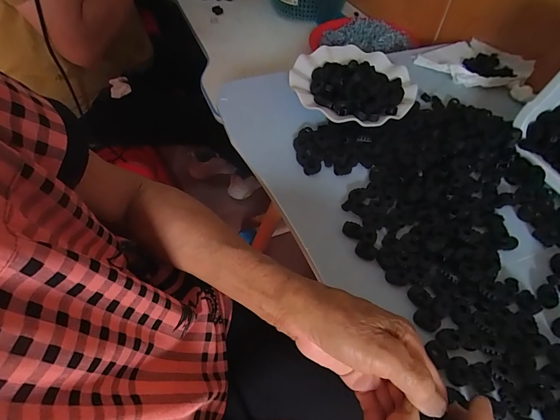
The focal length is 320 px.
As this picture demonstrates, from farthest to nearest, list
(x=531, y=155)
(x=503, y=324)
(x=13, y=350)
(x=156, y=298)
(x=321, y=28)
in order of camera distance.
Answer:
1. (x=321, y=28)
2. (x=531, y=155)
3. (x=503, y=324)
4. (x=156, y=298)
5. (x=13, y=350)

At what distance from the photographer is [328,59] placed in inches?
20.12

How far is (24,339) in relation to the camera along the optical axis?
0.154 metres

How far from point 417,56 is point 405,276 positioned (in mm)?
418

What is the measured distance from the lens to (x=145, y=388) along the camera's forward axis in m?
0.241

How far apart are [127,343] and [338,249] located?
0.213m

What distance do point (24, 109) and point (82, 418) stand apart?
18.8 centimetres

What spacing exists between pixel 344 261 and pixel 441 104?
31.1 centimetres

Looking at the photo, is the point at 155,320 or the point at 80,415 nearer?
the point at 80,415

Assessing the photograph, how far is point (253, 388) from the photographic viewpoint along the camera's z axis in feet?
1.231

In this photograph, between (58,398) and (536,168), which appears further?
(536,168)

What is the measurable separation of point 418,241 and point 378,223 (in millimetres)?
44

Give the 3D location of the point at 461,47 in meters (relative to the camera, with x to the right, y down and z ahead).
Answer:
(0.326, -0.292, 0.573)

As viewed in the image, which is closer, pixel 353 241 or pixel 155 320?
pixel 155 320

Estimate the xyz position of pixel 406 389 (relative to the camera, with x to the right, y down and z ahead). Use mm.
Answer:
(81, 115, 204)

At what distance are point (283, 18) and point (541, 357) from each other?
2.871 ft

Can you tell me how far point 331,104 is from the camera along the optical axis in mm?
439

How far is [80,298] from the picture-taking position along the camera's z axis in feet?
0.632

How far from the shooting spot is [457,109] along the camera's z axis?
44.7cm

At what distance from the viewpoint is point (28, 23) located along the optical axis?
56.7 centimetres

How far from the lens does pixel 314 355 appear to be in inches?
9.48

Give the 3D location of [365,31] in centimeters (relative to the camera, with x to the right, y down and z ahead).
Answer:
(18.6, -39.1, 69.9)

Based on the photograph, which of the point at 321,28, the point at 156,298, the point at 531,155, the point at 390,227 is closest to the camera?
the point at 156,298
